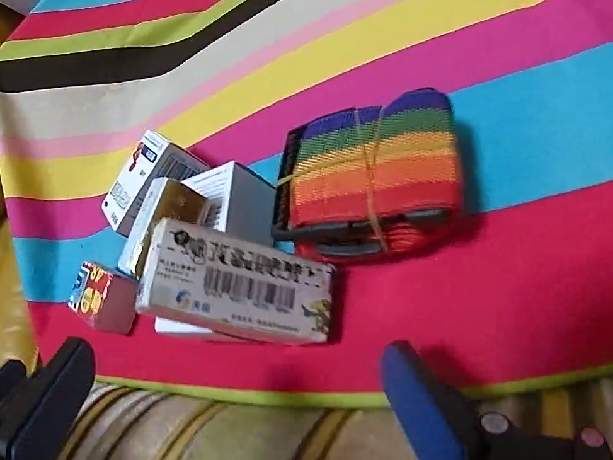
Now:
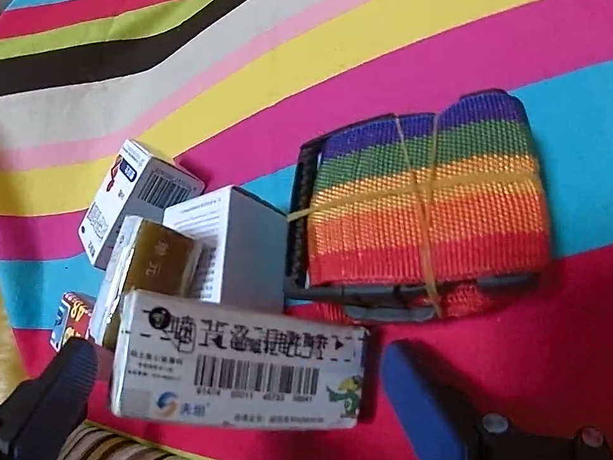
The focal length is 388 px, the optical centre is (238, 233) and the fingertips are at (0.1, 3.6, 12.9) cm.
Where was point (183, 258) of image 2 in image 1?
[196, 211]
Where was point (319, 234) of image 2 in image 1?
[297, 191]
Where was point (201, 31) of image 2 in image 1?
[212, 42]
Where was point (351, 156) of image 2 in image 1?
[322, 137]
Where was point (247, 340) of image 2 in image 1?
[242, 260]
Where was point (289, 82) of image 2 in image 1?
[283, 87]
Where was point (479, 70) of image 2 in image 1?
[430, 77]
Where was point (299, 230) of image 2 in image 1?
[284, 191]
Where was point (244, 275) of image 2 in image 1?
[241, 225]
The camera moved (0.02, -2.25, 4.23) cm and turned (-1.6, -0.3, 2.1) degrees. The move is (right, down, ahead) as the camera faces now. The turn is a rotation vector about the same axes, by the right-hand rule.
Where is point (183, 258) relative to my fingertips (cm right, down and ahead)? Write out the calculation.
Match in image 1: (196, 211)
Lens distortion: small
Without the rotation = (196, 211) rotated by (1.6, 0.3, -2.1) degrees = (197, 202)
Parallax in y = 202 − 258 = -56 px
Pixels from centre = 202 − 233 = -31 px
Depth = (focal length × move down − pixels from centre × move ahead) / parallax = (388 × (-2.25) − (-31) × 4.23) / (-56) = (-873 − (-131.13)) / (-56) = -741.87 / (-56) = 13.2 cm
Right of the camera = (x − centre x) × depth / focal length = (183 − 238) × 13.2 / 388 = -1.9 cm
Down from the camera = (y − centre y) × depth / focal length = (258 − 233) × 13.2 / 388 = 0.9 cm
Offset = (right, down, depth) − fingertips = (-1.9, 0.9, 13.2) − (0.1, 3.6, 12.9) = (-2.0, -2.7, 0.3) cm
Between the fingers? no
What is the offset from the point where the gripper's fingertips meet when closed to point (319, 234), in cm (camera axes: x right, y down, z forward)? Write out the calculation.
Match in image 1: (297, 191)
Lens distortion: small
Without the rotation = (297, 191) rotated by (1.6, 0.3, -2.1) degrees = (298, 178)
Parallax in y = 178 − 234 = -56 px
Pixels from centre = 178 − 233 = -55 px
Depth = (focal length × move down − pixels from centre × move ahead) / parallax = (388 × (-2.25) − (-55) × 4.23) / (-56) = (-873 − (-232.65)) / (-56) = -640.35 / (-56) = 11.4 cm
Right of the camera = (x − centre x) × depth / focal length = (319 − 238) × 11.4 / 388 = 2.4 cm
Down from the camera = (y − centre y) × depth / focal length = (234 − 233) × 11.4 / 388 = 0.0 cm
Offset = (right, down, depth) − fingertips = (2.4, 0.0, 11.4) − (0.1, 3.6, 12.9) = (2.3, -3.6, -1.5) cm
Between the fingers? no
